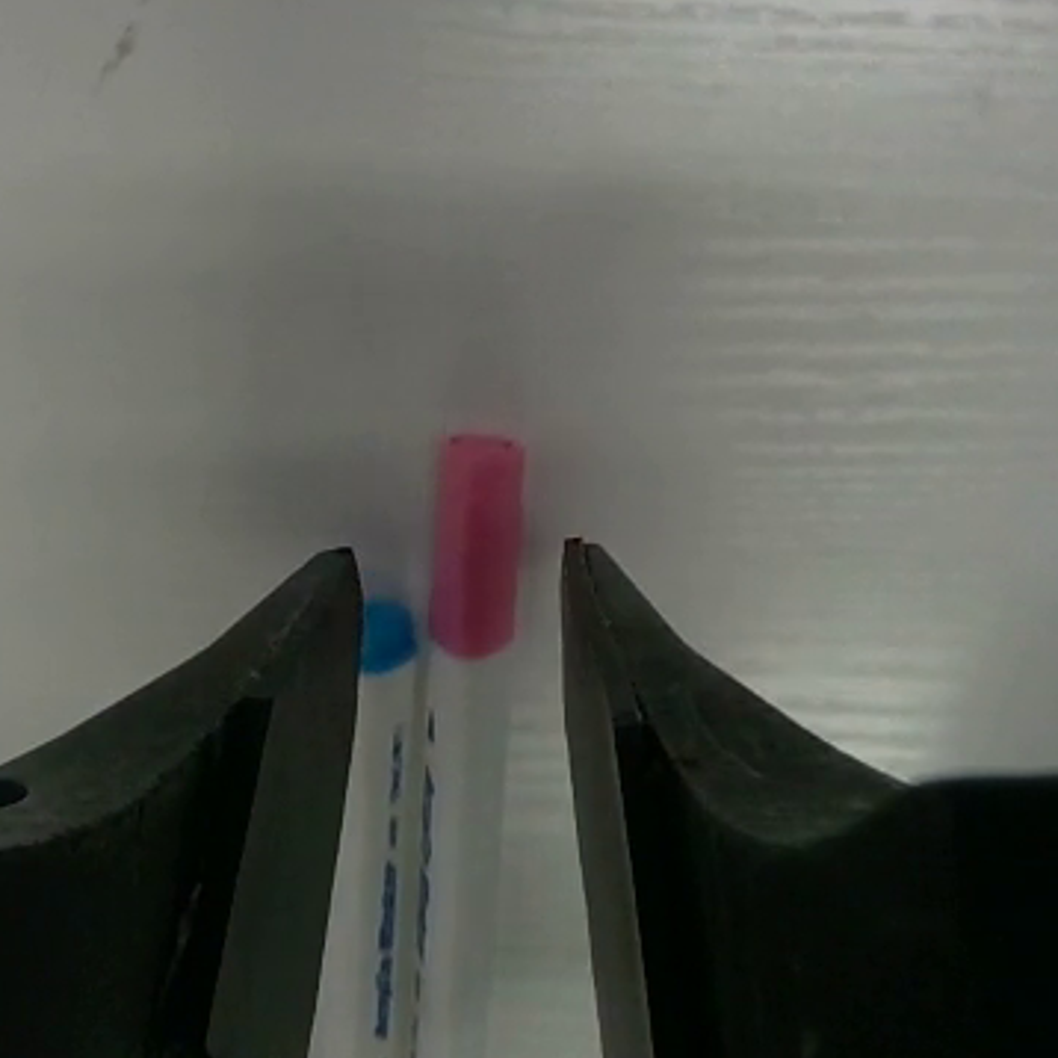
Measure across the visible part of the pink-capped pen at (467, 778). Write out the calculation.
Physical size ≈ 1.2 cm
Opposite edges: (425, 775), (505, 781)
Size in pixels = √((505 − 425)² + (781 − 775)²) = 80 px
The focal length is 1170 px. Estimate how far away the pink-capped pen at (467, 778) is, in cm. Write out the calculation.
Distance from the camera = focal length × physical size ÷ size in pixels = 1170 × 1.2 ÷ 80 = 17.6 cm
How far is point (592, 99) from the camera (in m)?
0.157
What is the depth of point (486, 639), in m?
0.173
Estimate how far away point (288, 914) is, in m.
0.100
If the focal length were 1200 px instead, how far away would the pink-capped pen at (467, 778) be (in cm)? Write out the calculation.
Distance from the camera = focal length × physical size ÷ size in pixels = 1200 × 1.2 ÷ 80 = 18.0 cm
